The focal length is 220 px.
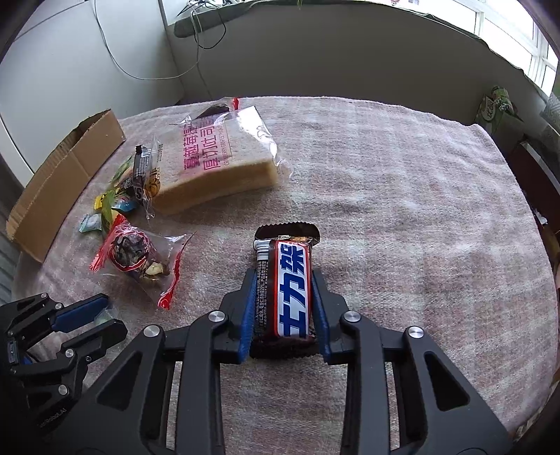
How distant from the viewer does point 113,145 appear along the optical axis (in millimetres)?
253

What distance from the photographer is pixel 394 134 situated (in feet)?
0.688

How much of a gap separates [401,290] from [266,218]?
0.106 metres

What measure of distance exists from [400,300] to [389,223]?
5.8 centimetres

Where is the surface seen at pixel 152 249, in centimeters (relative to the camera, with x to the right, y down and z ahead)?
(-8.4, 1.8, 12.2)

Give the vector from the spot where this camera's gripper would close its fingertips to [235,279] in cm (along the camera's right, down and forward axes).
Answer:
(-3.0, 0.0, 0.2)

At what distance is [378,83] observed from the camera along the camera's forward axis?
1.709ft

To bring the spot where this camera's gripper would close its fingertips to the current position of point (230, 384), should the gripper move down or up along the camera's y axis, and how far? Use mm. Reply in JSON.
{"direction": "down", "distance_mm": 55}

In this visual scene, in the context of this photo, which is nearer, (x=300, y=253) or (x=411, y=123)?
(x=300, y=253)

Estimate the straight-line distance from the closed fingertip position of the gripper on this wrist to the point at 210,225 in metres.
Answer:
0.071

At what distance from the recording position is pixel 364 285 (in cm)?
12.0

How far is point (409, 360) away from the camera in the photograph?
53mm

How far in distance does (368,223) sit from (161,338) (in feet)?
0.469

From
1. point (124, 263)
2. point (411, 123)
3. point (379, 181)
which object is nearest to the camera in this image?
point (124, 263)

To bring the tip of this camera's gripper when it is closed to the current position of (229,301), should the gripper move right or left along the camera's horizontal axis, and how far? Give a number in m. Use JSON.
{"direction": "left", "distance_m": 0.024}

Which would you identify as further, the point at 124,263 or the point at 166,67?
the point at 166,67

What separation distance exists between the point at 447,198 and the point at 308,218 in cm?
13.3

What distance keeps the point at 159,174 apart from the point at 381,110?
10.90 inches

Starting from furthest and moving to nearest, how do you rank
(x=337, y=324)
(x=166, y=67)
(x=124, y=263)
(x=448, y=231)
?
1. (x=166, y=67)
2. (x=448, y=231)
3. (x=124, y=263)
4. (x=337, y=324)

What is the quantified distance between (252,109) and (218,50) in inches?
23.33

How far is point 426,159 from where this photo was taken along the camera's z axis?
185mm

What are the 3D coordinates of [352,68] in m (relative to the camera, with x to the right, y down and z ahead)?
(0.216, -0.464, 0.506)

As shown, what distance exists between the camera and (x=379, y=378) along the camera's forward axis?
4.6cm

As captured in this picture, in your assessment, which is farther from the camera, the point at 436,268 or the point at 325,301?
the point at 436,268

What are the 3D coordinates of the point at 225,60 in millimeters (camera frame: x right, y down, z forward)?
(-182, -534, 549)

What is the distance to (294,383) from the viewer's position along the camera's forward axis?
92 millimetres

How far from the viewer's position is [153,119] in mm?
297
